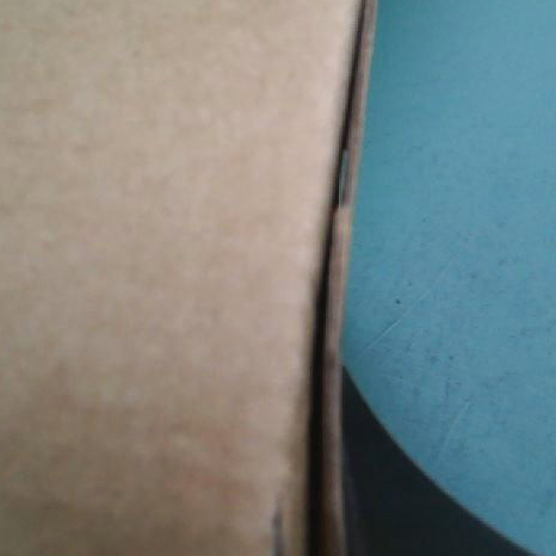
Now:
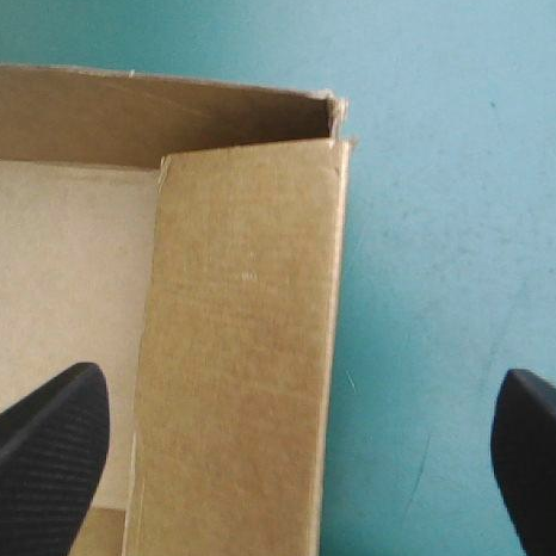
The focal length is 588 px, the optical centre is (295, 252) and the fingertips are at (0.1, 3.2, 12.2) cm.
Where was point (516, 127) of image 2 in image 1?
out of view
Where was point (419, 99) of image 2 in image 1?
[550, 145]
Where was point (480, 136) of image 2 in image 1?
out of view
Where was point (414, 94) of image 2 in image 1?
[546, 139]
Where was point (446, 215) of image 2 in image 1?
[552, 276]
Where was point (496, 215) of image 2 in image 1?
out of view
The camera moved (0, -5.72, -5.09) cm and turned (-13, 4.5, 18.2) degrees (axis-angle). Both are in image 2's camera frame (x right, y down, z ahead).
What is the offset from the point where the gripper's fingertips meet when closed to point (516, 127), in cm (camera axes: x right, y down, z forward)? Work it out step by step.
In image 1: out of view, so can't triangulate
Depth by eye ≈ 29.6 cm
Right of the camera = (x - centre x) × depth / focal length = (516 - 295) × 29.6 / 588 = 11.1 cm
Down from the camera = (y - centre y) × depth / focal length = (127 - 252) × 29.6 / 588 = -6.3 cm
From the fingertips = (right, down, depth) - fingertips = (11.1, -6.3, 29.6) - (0.1, 3.2, 12.2) = (11.0, -9.5, 17.4) cm
Would closing now pinch that exact spot? no
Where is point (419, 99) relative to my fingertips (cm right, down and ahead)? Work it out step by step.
In image 1: (550, 145)
Lens distortion: small
With the camera's turn undone = (550, 145) rotated by (13, -4.5, -18.2) degrees = (447, -68)
Disparity in y = -68 - 99 = -167 px
Pixels from centre = -68 - 252 = -320 px
Depth = (focal length × move down - pixels from centre × move ahead) / disparity = (588 × (-5.72) - (-320) × (-5.09)) / (-167) = (-3363.36 - 1628.8) / (-167) = -4992.16 / (-167) = 29.9 cm
Right of the camera = (x - centre x) × depth / focal length = (419 - 295) × 29.9 / 588 = 6.3 cm
Down from the camera = (y - centre y) × depth / focal length = (99 - 252) × 29.9 / 588 = -7.8 cm
From the fingertips = (right, down, depth) - fingertips = (6.3, -7.8, 29.9) - (0.1, 3.2, 12.2) = (6.2, -11.0, 17.7) cm
Would closing now pinch that exact spot? no
